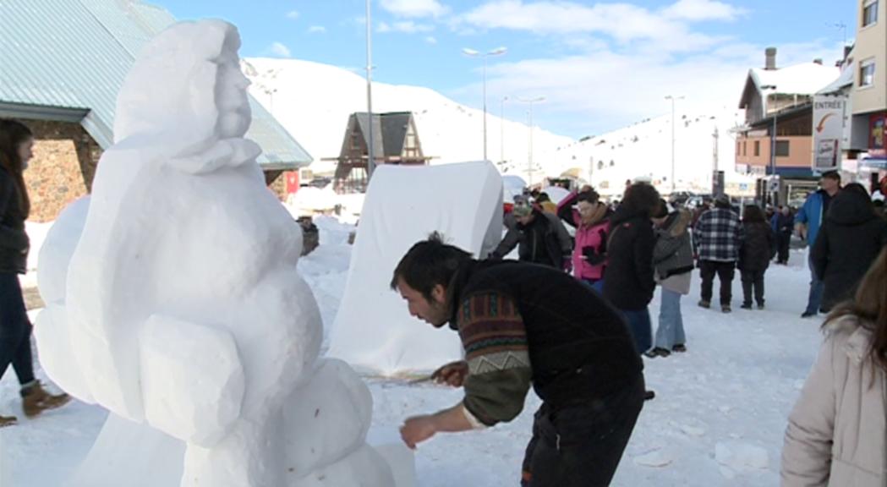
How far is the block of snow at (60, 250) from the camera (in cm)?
250.2
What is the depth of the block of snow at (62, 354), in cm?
223.2
